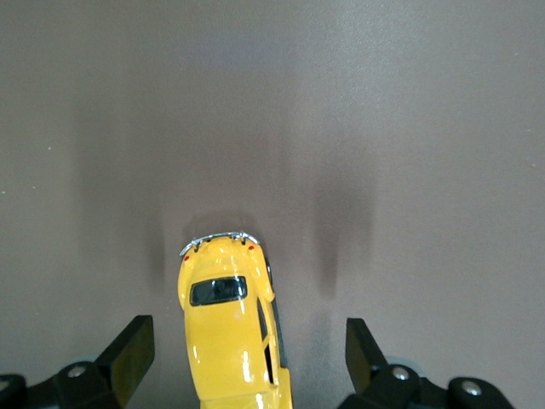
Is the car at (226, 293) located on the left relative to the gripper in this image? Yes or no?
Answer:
Yes.
